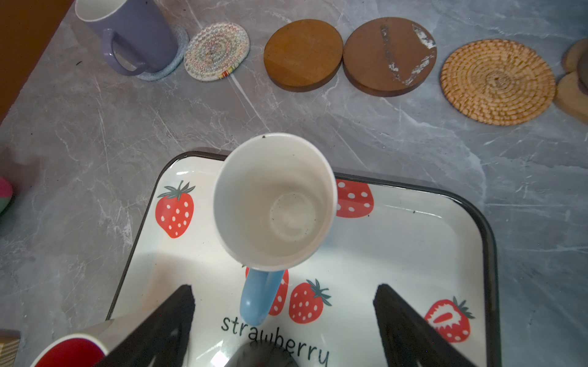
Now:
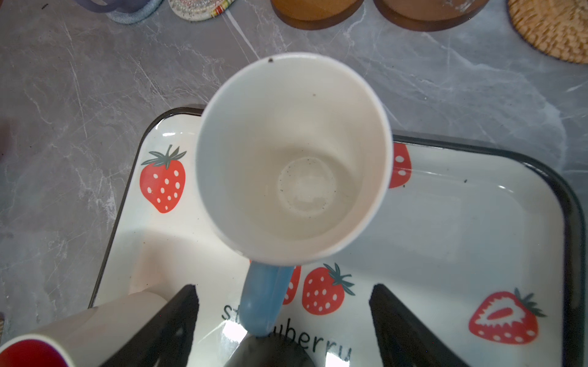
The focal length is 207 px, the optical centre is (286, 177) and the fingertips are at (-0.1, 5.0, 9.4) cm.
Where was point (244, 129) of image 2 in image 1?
[245, 177]
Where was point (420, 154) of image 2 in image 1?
[379, 191]
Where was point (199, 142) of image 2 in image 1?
[216, 189]
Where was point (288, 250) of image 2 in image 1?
[273, 261]
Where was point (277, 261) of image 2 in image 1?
[268, 268]
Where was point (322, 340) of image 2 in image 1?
[305, 345]
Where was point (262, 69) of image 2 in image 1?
[258, 142]
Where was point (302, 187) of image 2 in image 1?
[289, 217]
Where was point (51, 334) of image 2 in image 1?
[91, 333]
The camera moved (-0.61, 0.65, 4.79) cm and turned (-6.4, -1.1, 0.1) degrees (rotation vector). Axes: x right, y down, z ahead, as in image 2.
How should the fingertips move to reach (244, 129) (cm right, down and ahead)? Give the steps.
Match in image 1: (245, 177)
Lens distortion: small, but non-square pixels can throw off triangulation
Depth by eye: about 11.1 cm
Right of the camera: about -2.3 cm
Down from the camera: about -2.4 cm
From the fingertips = (right, down, depth) - fingertips = (-2.3, -2.4, 11.1) - (-0.1, 5.0, 9.4) = (-2.2, -7.4, 1.7) cm
If I closed now, would that point be between the fingertips? no
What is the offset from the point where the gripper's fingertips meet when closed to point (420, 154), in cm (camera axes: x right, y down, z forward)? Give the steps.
Match in image 1: (379, 191)
Lens distortion: small
Without the rotation = (379, 191) rotated by (6.4, 1.1, -0.1) degrees = (384, 168)
Parallax in x = 384 - 420 = -36 px
Pixels from centre = 384 - 286 = 98 px
Depth = (focal length * move right - pixels from centre * move ahead) / parallax = (207 * (-0.61) - 98 * 4.79) / (-36) = (-126.27 - 469.42) / (-36) = -595.69 / (-36) = 16.5 cm
Right of the camera = (x - centre x) * depth / focal length = (420 - 286) * 16.5 / 207 = 10.7 cm
Down from the camera = (y - centre y) * depth / focal length = (154 - 177) * 16.5 / 207 = -1.8 cm
From the fingertips = (right, down, depth) - fingertips = (10.7, -1.8, 16.5) - (-0.1, 5.0, 9.4) = (10.8, -6.8, 7.1) cm
If I closed now, would that point be between the fingertips? no
